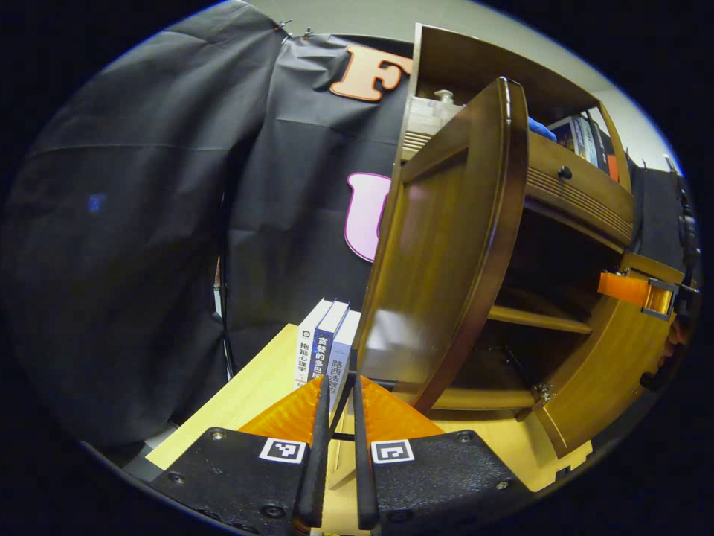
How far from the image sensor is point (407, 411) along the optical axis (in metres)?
0.091

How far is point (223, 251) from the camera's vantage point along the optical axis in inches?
17.83

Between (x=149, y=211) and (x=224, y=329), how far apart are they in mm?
373

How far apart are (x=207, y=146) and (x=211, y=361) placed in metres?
0.584

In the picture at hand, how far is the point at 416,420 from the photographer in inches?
3.24

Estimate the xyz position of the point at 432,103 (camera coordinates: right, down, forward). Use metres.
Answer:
(0.100, -0.241, 0.225)

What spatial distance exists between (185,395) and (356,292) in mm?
593

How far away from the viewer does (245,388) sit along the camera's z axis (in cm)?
37.0

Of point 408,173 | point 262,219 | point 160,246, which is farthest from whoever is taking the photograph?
point 262,219

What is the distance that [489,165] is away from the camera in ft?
0.316

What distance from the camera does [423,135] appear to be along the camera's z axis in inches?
9.40

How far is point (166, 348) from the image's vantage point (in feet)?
1.229

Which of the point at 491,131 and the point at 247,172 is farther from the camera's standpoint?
the point at 247,172

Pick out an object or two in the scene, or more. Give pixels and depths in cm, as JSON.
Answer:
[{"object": "light wooden table", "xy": [242, 402], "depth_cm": 33.5}]

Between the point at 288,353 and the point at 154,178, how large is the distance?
1.622 ft

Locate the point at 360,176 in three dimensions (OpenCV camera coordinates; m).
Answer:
(0.010, -0.251, 0.535)

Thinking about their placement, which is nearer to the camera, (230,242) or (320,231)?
(230,242)

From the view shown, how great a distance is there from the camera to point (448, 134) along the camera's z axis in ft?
0.468
